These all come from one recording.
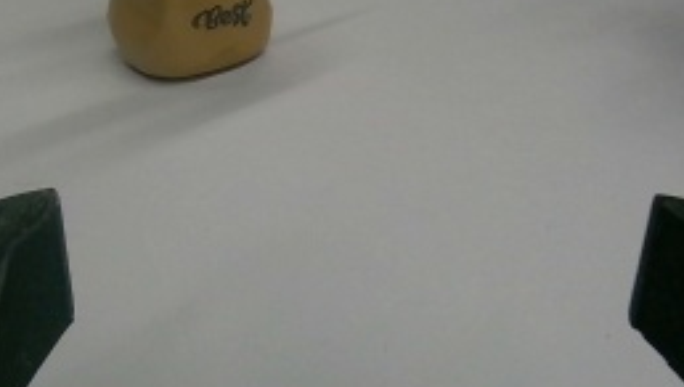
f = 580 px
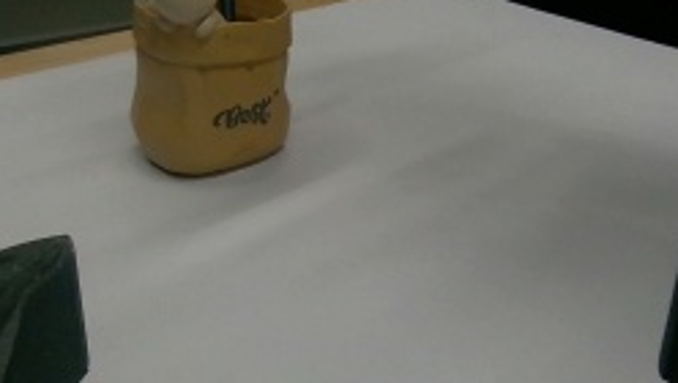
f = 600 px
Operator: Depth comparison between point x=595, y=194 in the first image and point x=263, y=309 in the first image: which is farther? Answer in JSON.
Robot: {"estimate": "point x=595, y=194 in the first image"}
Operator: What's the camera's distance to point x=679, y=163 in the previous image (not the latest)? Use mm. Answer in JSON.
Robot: {"estimate_mm": 283}
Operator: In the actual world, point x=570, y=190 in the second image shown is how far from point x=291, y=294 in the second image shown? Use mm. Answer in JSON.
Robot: {"estimate_mm": 176}
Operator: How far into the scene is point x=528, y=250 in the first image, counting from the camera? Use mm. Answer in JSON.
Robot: {"estimate_mm": 224}
